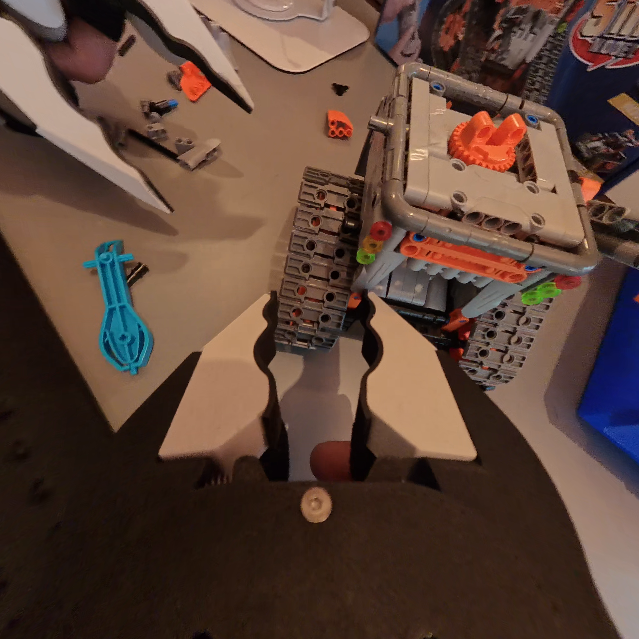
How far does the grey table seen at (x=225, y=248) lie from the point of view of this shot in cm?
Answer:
20.4
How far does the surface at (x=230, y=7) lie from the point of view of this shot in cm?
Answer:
31.1
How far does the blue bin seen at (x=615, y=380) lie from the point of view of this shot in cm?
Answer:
19.3
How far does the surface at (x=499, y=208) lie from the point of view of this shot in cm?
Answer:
9.5
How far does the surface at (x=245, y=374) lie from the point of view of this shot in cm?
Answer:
8.2
